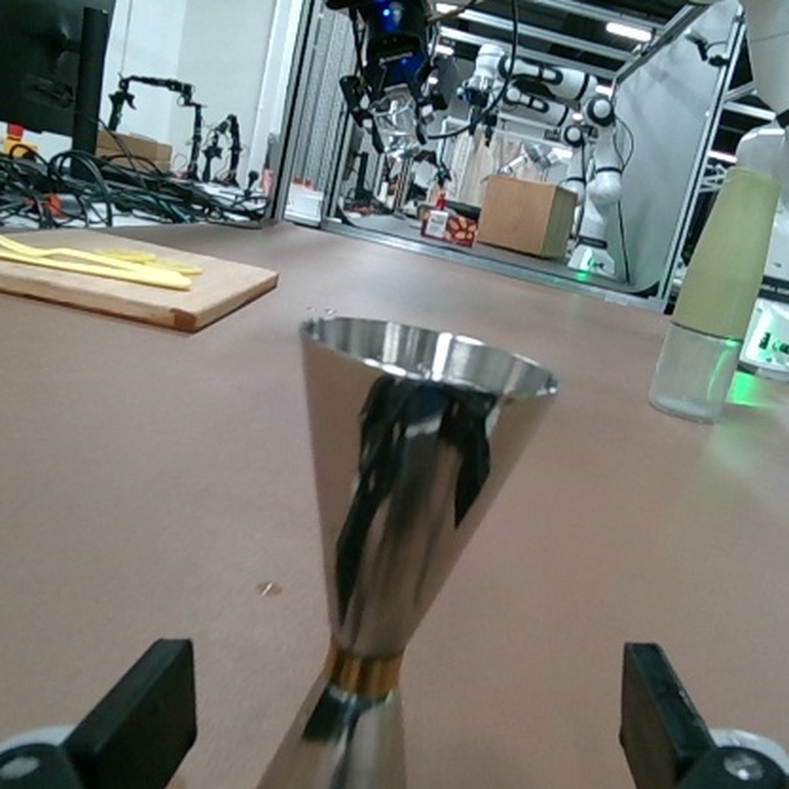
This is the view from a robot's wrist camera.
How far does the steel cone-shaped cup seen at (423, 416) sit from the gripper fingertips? 79 mm.
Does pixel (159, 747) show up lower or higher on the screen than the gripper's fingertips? Lower.
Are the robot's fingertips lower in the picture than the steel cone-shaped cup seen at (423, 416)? Yes.
